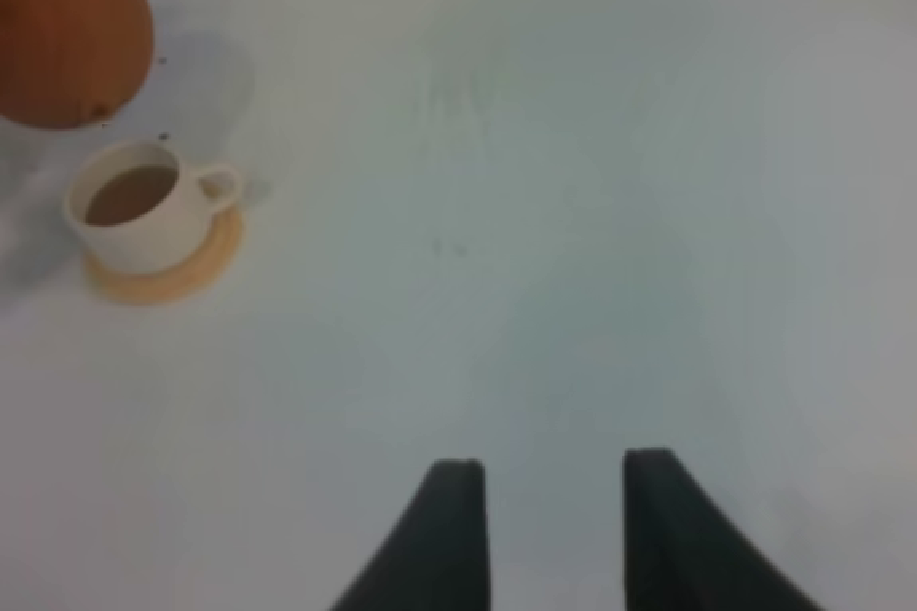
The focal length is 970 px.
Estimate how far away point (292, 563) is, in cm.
38.2
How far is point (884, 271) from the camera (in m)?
0.453
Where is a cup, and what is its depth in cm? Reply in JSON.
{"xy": [144, 244], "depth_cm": 45.0}
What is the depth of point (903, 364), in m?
0.422
